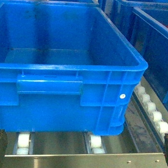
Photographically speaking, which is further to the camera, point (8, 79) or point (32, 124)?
point (32, 124)

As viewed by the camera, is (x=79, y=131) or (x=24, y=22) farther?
(x=24, y=22)

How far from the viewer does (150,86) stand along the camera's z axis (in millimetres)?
627

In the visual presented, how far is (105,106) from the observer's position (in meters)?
0.354

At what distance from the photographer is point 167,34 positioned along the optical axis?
0.500 metres

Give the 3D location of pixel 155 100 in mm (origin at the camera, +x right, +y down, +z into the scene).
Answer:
(206, 48, 579)

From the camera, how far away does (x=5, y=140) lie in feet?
0.318

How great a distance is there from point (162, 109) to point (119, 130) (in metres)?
0.208

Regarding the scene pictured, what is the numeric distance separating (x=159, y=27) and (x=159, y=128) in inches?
10.39

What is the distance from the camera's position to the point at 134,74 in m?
0.320

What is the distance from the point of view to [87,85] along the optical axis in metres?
0.317

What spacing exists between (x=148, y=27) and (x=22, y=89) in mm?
462

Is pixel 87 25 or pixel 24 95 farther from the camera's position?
pixel 87 25

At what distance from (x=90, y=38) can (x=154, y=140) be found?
42.2cm

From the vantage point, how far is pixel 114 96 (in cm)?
34.3

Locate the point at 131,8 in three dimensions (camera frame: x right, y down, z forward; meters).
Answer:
(0.166, -0.267, 0.706)

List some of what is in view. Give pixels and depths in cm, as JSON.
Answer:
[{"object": "large blue crate", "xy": [47, 70], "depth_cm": 28.4}]

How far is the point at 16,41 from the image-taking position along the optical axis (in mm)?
670
